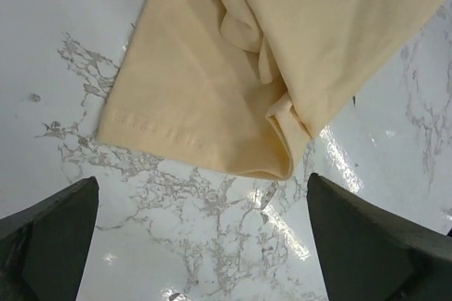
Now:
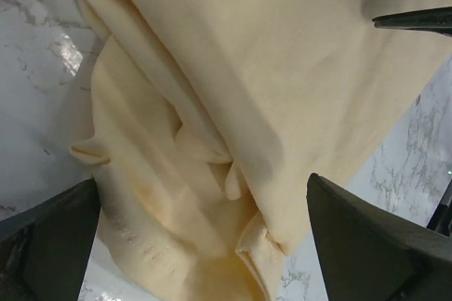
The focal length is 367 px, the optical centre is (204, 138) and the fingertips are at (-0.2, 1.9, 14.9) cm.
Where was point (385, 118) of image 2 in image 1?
[397, 28]
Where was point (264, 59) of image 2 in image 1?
out of view
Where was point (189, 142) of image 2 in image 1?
[230, 32]
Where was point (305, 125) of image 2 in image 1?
[318, 17]
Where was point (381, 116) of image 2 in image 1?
[392, 25]
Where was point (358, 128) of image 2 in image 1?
[370, 31]
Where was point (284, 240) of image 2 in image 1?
[307, 116]
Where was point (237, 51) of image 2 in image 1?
out of view
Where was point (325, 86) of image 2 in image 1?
out of view
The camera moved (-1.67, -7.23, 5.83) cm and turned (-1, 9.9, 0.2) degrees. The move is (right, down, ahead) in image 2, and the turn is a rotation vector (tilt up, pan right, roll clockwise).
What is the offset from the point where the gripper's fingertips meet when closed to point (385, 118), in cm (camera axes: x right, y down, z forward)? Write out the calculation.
In image 1: (397, 28)
Lens distortion: small
With the camera's turn undone = (397, 28) rotated by (1, -9.9, -0.2) degrees = (323, 28)
Disparity in y = 28 - 118 = -90 px
Pixels from centre = 28 - 138 = -110 px
Depth = (focal length * move down - pixels from centre * move ahead) / disparity = (367 * (-7.23) - (-110) * 5.83) / (-90) = (-2653.41 - (-641.3)) / (-90) = -2012.11 / (-90) = 22.4 cm
Right of the camera = (x - centre x) * depth / focal length = (385 - 204) * 22.4 / 367 = 11.0 cm
Down from the camera = (y - centre y) * depth / focal length = (118 - 138) * 22.4 / 367 = -1.2 cm
Offset = (right, down, depth) - fingertips = (11.0, -1.2, 22.4) - (-0.2, 1.9, 14.9) = (11.2, -3.1, 7.5) cm
Is that point where the fingertips would close? no
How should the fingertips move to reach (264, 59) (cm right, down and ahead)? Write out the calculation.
In image 1: out of view, so can't triangulate
Depth: about 14.4 cm
Right of the camera = (x - centre x) * depth / focal length = (264 - 204) * 14.4 / 367 = 2.4 cm
Down from the camera = (y - centre y) * depth / focal length = (59 - 138) * 14.4 / 367 = -3.1 cm
Offset = (right, down, depth) - fingertips = (2.4, -3.1, 14.4) - (-0.2, 1.9, 14.9) = (2.6, -5.0, -0.5) cm
Is that point where the fingertips would close? no
